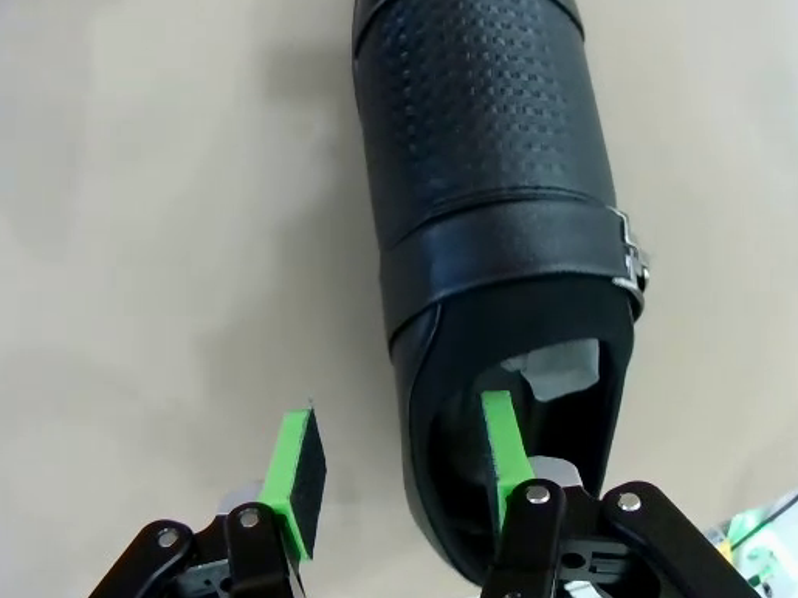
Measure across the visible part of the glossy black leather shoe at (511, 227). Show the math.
True size ≈ 7.3 cm
Opposite edges: (380, 245), (619, 214)
Size in the image = √((619 − 380)² + (245 − 214)²) = 241 px
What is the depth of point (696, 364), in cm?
26.4
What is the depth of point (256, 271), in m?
0.223
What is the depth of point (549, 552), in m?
0.083
